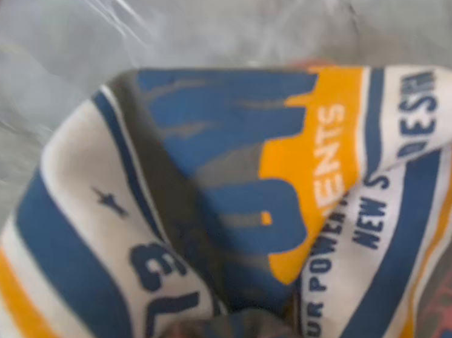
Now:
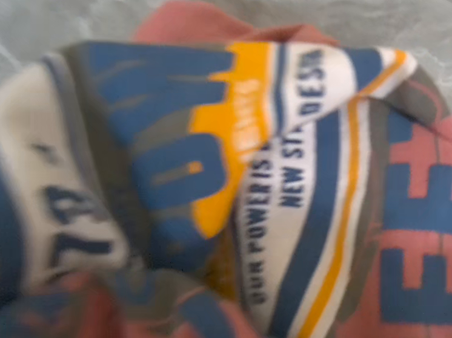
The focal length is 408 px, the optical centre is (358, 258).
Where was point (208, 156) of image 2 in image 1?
moved
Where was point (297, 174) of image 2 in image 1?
moved
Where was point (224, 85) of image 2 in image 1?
moved
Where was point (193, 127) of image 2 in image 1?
moved
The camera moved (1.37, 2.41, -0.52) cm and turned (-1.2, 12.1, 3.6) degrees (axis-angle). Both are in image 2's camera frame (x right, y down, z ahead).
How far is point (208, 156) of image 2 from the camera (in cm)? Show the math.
In image 1: it moved, so can't triangulate
Depth by eye ~ 8.9 cm
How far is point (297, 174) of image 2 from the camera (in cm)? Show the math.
In image 1: it moved, so can't triangulate
Depth by eye ~ 9.2 cm
